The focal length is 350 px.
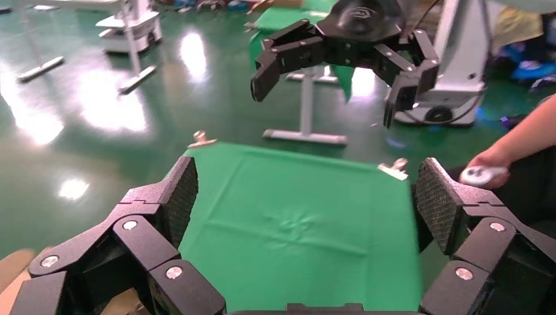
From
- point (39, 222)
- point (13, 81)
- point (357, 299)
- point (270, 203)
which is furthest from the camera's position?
point (13, 81)

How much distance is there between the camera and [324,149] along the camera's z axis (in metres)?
2.09

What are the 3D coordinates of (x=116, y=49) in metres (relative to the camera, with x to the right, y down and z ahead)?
(-1.587, -1.064, 3.388)

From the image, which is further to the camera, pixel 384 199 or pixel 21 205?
pixel 21 205

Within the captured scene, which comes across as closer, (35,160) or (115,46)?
(35,160)

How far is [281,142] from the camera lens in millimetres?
2161

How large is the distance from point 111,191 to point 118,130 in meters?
0.60

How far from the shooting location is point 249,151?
0.93 meters

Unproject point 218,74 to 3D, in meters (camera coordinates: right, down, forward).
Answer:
(-0.524, -0.741, 3.050)

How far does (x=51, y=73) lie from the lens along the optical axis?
2960 mm

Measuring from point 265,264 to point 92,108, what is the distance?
7.676 feet

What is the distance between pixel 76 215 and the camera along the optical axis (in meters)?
1.69

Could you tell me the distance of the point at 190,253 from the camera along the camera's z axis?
0.66m

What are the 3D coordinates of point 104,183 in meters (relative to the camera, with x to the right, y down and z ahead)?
(-0.941, 0.139, 1.881)

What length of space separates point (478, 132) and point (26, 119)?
3.08 meters

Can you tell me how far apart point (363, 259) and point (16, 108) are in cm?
278.9

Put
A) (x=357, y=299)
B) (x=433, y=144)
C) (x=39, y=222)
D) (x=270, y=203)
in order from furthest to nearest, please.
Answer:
(x=433, y=144) → (x=39, y=222) → (x=270, y=203) → (x=357, y=299)

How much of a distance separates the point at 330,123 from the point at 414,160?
60.5 cm

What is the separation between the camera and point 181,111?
249.8cm

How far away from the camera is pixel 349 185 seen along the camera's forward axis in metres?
0.83

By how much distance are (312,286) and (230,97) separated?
223.9 centimetres

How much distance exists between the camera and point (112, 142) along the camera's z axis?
2.19 meters

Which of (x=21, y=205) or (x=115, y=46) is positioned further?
(x=115, y=46)
